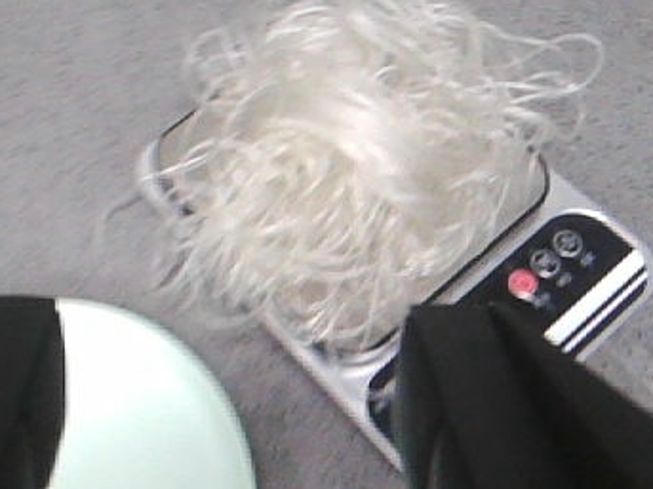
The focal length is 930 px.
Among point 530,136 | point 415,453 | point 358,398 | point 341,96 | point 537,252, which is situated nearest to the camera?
point 415,453

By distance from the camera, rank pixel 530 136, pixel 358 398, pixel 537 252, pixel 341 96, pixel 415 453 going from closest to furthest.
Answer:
pixel 415 453 → pixel 341 96 → pixel 358 398 → pixel 537 252 → pixel 530 136

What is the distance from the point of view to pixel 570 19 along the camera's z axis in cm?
50.7

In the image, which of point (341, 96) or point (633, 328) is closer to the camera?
point (341, 96)

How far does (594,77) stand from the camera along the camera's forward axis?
490 mm

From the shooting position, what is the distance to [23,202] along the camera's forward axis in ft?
1.493

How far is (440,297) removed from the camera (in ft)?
1.354

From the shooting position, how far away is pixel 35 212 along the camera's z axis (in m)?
0.453

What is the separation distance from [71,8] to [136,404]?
0.236m

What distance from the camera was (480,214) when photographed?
0.391m

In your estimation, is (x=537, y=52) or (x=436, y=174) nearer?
(x=436, y=174)

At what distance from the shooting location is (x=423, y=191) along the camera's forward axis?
363mm

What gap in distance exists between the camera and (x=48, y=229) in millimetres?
449

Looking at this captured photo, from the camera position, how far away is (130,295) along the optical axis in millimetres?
433

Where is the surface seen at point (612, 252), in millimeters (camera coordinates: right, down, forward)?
(123, 2, 424)

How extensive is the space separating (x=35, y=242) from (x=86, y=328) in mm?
65

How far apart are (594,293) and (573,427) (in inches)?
13.31

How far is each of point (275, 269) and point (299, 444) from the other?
86mm

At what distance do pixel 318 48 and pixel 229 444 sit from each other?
0.164 m

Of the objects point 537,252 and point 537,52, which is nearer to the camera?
point 537,252

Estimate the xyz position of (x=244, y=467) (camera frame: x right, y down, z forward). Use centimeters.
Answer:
(-3.3, 8.8, 38.0)

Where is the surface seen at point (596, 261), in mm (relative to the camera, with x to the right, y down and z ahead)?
(116, 6, 422)

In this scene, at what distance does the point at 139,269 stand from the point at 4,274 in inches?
2.57
